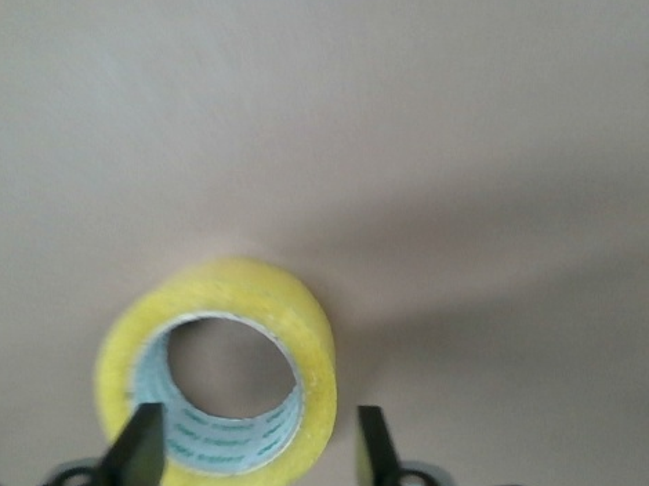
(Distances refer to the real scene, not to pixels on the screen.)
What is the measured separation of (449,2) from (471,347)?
176 mm

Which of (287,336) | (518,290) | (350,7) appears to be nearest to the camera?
(287,336)

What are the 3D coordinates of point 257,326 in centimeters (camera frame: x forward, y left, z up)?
(22.3, 2.8, -3.5)

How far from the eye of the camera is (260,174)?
0.277 metres

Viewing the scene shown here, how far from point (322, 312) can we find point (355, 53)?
0.132m

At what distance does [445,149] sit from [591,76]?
7.8 cm

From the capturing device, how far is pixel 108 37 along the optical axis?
267 millimetres

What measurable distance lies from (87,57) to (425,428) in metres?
0.269

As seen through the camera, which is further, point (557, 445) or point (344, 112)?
point (557, 445)

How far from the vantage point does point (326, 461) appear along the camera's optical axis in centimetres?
30.3

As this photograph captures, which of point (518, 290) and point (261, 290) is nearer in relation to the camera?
point (261, 290)

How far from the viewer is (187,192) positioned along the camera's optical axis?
11.00 inches

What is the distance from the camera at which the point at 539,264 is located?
0.924 ft

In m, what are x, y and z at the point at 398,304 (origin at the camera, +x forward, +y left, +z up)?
(0.287, -0.039, -0.033)

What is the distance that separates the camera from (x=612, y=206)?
276 mm

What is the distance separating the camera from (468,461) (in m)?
0.301

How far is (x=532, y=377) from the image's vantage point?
0.292m

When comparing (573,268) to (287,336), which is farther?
(573,268)

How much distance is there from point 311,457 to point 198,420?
8.6 cm

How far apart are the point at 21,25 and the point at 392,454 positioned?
0.275 meters

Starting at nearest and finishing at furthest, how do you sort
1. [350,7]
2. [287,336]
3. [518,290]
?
[287,336] < [350,7] < [518,290]

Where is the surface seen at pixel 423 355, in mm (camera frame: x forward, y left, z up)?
(292, -53, -61)

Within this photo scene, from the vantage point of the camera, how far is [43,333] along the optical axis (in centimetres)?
29.5
